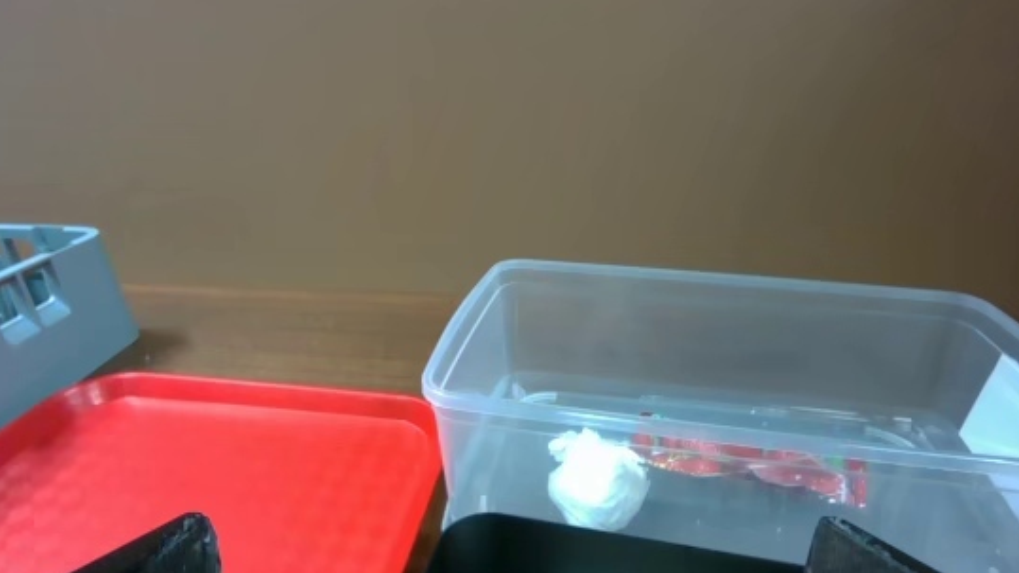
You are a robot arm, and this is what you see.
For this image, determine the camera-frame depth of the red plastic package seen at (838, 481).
25.3 centimetres
